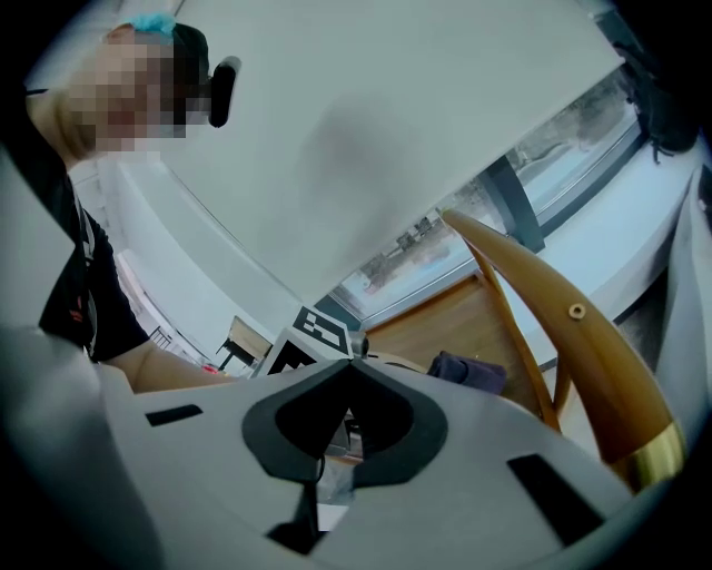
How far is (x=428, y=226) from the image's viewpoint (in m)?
0.688

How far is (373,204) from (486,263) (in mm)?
342

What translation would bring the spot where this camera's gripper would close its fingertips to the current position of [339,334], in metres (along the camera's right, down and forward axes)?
(-0.007, 0.000, 0.049)

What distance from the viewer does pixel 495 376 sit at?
0.116 meters

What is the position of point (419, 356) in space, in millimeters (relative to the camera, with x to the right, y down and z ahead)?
(114, 135, 266)

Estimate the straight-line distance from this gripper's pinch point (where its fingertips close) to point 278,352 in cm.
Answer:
5.0

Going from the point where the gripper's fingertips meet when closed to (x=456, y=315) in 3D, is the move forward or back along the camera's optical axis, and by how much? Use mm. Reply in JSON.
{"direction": "forward", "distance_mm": 162}

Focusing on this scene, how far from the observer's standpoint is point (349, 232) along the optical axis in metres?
0.539

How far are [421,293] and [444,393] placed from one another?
2.478 ft

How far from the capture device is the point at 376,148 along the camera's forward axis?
379mm

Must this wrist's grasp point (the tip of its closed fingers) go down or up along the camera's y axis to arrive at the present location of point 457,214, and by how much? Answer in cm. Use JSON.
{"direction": "up", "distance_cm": 15.0}

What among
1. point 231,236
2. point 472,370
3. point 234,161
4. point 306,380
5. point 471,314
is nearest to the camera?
point 306,380

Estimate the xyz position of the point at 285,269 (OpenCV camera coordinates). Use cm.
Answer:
(-31.1, -4.3, 72.6)

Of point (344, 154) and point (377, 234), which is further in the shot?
point (377, 234)

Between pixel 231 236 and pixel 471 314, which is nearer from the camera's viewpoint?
pixel 471 314

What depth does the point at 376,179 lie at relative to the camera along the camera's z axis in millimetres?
426

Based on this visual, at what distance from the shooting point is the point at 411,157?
36.8cm

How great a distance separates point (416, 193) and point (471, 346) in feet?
1.294

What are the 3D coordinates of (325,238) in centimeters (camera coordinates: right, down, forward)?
(-10.2, -14.4, 57.9)

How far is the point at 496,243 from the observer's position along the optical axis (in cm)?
11.3

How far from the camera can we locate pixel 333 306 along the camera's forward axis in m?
0.931

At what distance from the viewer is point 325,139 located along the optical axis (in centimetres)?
39.4

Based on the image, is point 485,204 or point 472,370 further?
point 485,204

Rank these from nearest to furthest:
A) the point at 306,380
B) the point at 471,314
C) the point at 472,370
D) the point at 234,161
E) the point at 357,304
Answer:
the point at 306,380 → the point at 472,370 → the point at 471,314 → the point at 234,161 → the point at 357,304

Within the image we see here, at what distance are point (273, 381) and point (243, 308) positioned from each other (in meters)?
0.698

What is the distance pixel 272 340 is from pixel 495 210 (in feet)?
3.521

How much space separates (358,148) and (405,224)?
0.825 feet
